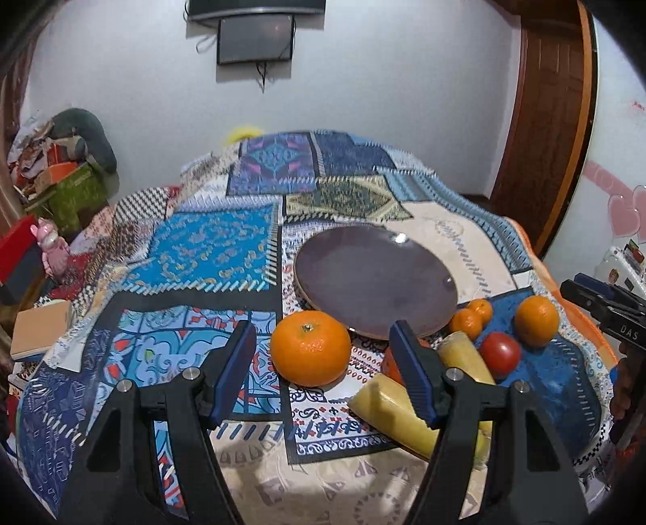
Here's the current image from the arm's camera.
For this image, is the point at column 382, row 64 less than 1.9 m away from the camera? Reply YES or NO. Answer: YES
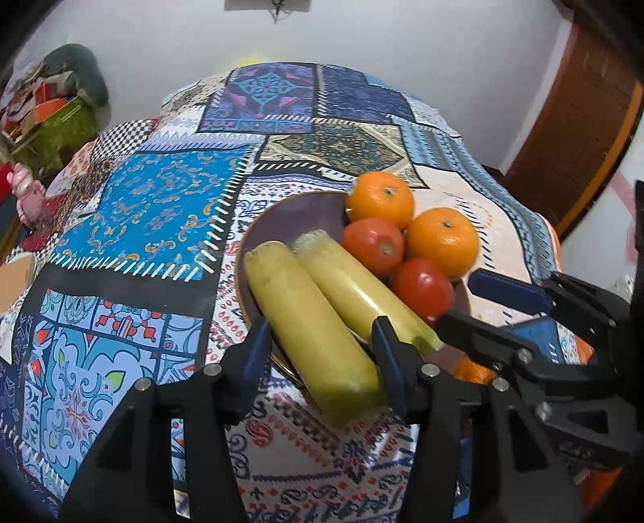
For this image, is the point at column 512, row 301 less than 0.085 m away from the camera? Reply YES or NO. Answer: NO
